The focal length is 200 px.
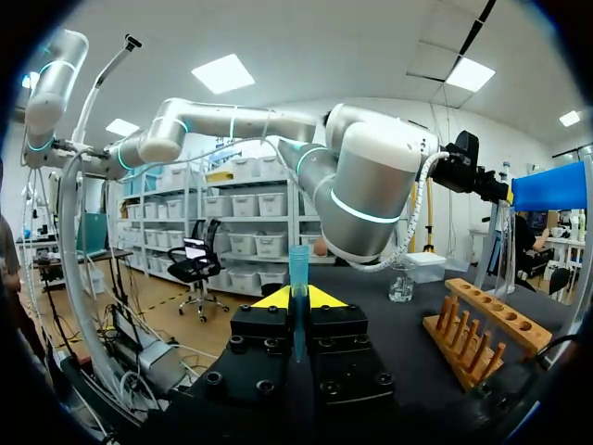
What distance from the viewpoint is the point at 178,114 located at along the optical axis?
1.330 feet

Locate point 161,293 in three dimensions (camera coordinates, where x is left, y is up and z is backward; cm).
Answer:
(178.7, -99.4, -191.4)

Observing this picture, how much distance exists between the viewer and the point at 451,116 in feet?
6.663

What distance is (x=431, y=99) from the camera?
2.012 meters

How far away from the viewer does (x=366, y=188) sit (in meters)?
0.199

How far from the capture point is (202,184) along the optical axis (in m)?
2.195

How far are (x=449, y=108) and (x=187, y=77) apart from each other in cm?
374.3

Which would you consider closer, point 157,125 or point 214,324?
point 157,125

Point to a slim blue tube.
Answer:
[298,279]

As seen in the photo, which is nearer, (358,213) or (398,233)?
(358,213)

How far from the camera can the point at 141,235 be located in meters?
2.413

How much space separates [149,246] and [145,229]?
29.9 centimetres

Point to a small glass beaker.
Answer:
[400,288]

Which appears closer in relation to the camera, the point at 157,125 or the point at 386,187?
the point at 386,187

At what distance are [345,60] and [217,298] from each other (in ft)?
10.088

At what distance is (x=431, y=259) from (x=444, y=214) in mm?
2166

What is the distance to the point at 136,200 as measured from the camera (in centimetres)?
270.4

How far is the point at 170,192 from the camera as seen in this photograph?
7.775 ft

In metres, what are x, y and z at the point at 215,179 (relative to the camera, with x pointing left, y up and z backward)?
(1.022, 0.446, -2.179)
